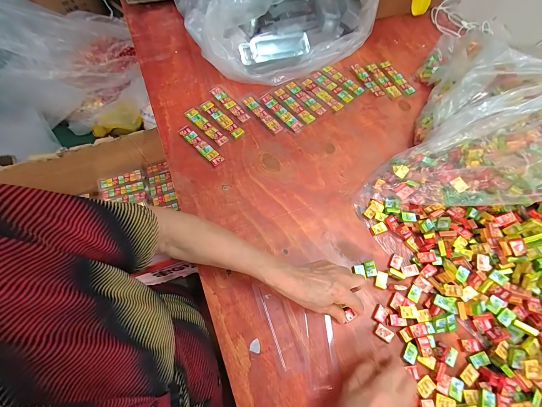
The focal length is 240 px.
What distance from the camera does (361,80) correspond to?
60.4 cm

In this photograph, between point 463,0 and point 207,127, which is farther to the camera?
point 463,0

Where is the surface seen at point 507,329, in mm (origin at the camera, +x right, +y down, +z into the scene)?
(347, 184, 357)

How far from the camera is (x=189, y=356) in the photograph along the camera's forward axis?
358mm

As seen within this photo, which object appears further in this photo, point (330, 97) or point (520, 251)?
point (330, 97)

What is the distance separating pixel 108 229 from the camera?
25.2 centimetres

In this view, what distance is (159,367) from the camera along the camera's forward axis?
270 millimetres

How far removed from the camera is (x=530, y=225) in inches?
15.22

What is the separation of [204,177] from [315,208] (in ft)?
0.75

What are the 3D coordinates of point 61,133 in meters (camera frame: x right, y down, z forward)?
(-1.133, -0.378, 1.320)

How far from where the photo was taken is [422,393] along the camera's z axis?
338 mm

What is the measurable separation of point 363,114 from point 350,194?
8.57 inches

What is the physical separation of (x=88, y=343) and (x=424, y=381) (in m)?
0.42

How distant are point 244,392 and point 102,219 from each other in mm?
296

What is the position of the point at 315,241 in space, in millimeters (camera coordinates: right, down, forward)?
(80, 68, 434)

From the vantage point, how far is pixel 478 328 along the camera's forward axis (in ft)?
1.22

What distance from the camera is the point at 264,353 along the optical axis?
0.36 m

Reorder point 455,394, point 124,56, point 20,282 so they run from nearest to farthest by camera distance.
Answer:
point 20,282
point 455,394
point 124,56

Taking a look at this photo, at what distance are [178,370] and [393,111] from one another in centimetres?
64.3

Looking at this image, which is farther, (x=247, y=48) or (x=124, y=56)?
(x=124, y=56)

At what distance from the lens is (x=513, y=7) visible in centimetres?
65.0

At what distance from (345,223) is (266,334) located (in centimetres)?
23.3

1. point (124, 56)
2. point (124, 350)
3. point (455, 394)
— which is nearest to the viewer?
point (124, 350)
